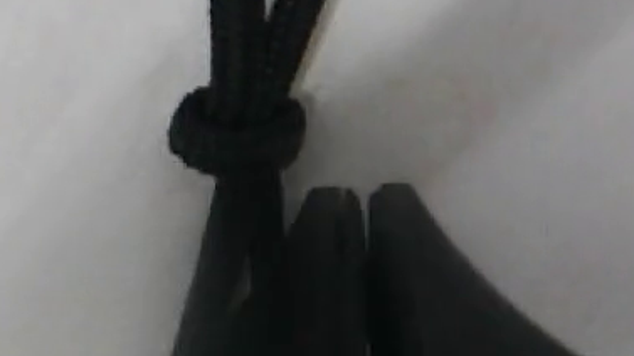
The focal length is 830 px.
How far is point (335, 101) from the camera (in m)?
0.133
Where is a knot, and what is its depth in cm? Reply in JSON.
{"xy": [214, 148], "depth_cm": 12.2}
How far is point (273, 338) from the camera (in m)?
0.076
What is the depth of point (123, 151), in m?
0.144
